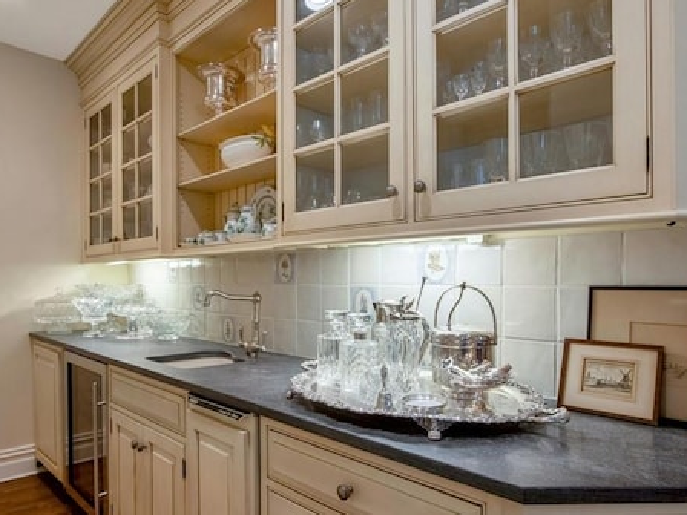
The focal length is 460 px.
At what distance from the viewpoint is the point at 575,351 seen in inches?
45.8

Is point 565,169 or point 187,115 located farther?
point 187,115

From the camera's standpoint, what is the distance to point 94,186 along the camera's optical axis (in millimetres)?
2870

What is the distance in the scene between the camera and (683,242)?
3.54 feet

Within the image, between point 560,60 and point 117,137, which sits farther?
point 117,137

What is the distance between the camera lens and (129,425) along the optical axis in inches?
67.4

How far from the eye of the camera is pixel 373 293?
5.39ft

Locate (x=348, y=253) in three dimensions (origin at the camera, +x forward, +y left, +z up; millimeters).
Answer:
(1750, -19, 11)

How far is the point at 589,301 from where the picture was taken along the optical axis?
3.86 ft

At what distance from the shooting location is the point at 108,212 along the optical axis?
8.84 feet

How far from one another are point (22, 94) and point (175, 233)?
5.10 feet

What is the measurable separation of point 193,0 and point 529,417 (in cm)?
206

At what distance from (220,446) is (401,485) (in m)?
0.63

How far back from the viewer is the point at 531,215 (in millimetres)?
1000

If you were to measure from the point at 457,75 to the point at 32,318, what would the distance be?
2824mm

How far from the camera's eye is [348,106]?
4.62 ft

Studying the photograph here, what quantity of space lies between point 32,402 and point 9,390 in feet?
0.48

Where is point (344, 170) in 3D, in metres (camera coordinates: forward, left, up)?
(1.40, 0.00, 0.26)

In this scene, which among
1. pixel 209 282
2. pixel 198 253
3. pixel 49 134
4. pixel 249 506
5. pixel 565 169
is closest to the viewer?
pixel 565 169

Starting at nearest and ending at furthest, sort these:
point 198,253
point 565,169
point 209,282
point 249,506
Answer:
point 565,169 → point 249,506 → point 198,253 → point 209,282

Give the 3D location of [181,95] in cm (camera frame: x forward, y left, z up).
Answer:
(222, 77, 76)

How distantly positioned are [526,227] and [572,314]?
0.35 metres

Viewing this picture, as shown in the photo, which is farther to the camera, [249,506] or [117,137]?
[117,137]
